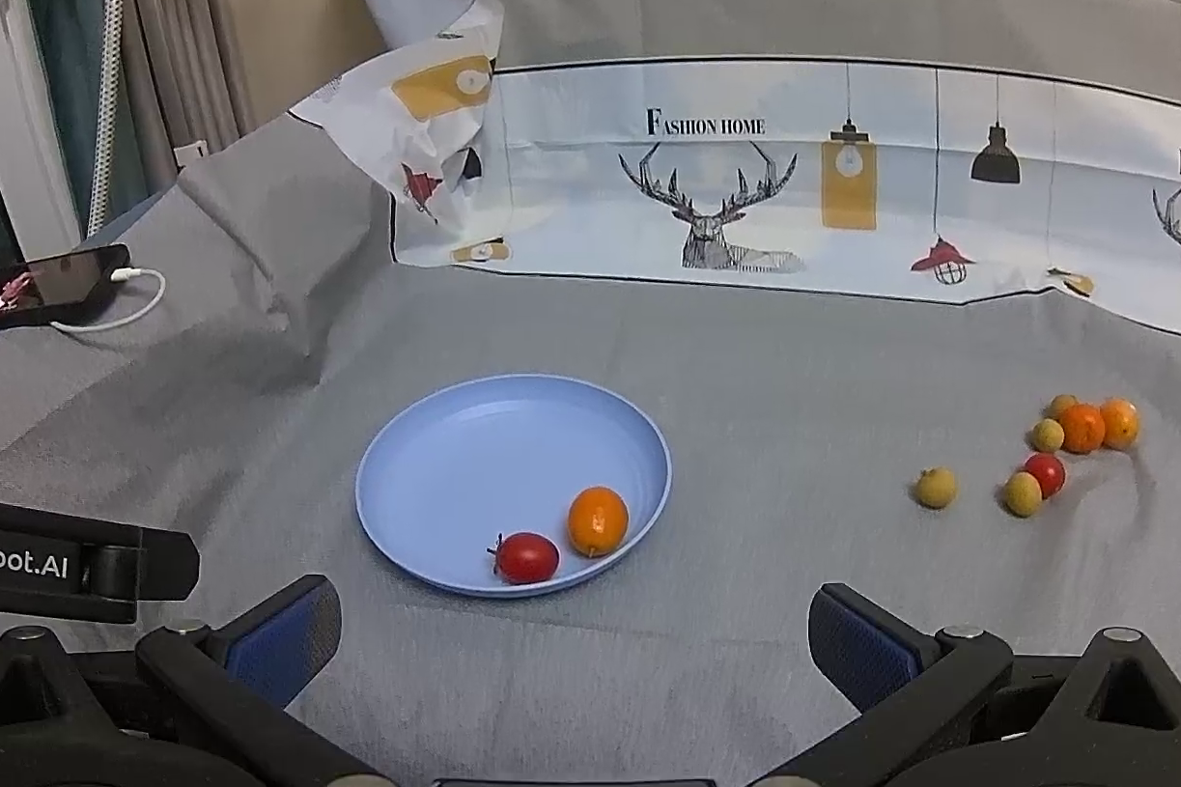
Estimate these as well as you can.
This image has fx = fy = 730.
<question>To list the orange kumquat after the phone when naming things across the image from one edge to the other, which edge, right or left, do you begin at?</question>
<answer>Left</answer>
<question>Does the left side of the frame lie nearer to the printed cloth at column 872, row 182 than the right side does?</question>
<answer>No</answer>
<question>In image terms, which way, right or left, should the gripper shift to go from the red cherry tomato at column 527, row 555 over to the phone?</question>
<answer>Left</answer>
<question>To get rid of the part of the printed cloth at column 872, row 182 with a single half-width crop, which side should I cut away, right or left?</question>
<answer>Right</answer>
